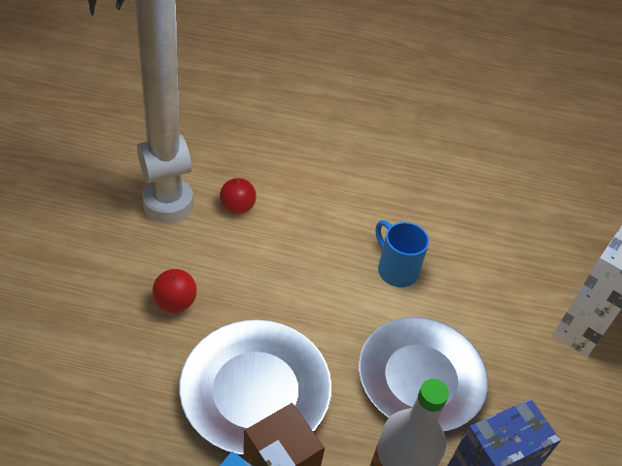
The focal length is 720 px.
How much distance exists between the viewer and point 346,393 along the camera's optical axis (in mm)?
1082

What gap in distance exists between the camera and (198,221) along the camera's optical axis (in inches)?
50.46

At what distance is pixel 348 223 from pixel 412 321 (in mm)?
240

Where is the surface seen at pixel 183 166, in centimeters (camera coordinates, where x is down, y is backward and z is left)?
(-11.1, -119.7, 21.3)

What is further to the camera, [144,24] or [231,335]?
[231,335]

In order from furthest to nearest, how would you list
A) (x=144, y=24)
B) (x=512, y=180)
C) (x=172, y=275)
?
(x=512, y=180) > (x=172, y=275) > (x=144, y=24)

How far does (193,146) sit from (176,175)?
0.700 ft

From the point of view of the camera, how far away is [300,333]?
1120 millimetres

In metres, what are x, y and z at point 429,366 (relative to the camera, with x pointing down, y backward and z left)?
(0.208, -1.121, -0.184)

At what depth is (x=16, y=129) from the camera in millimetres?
1398

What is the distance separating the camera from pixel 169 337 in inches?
44.13

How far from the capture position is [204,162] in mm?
1381

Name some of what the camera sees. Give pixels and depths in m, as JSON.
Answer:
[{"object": "bottle", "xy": [415, 431], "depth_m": 0.797}, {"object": "plate", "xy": [418, 360], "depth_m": 1.126}, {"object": "mug", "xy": [396, 261], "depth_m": 1.177}]

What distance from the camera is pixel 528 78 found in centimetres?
165.0

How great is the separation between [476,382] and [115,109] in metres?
0.887

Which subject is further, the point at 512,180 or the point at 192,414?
the point at 512,180

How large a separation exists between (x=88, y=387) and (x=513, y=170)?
90.0 centimetres

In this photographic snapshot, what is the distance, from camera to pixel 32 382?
105.1 centimetres
